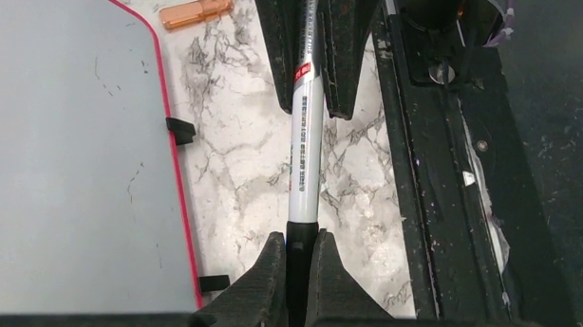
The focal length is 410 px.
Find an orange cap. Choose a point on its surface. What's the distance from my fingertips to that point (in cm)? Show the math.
Where the fingertips would meet: pixel (303, 243), depth ≈ 14.9 cm
Orange cap: pixel (187, 14), depth ≈ 47.0 cm
Ahead = object depth − fingertip depth = 47.0 − 14.9 = 32.1 cm
Right of the fingertips ≈ -15.0 cm
Down from the fingertips ≈ -22.2 cm
Straight-line distance = √(ahead² + right² + down²) = √(32.1² + (-15.0)² + (-22.2)²) = 41.8 cm
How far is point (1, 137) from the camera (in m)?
0.252
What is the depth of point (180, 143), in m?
0.412
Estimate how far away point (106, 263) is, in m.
0.277
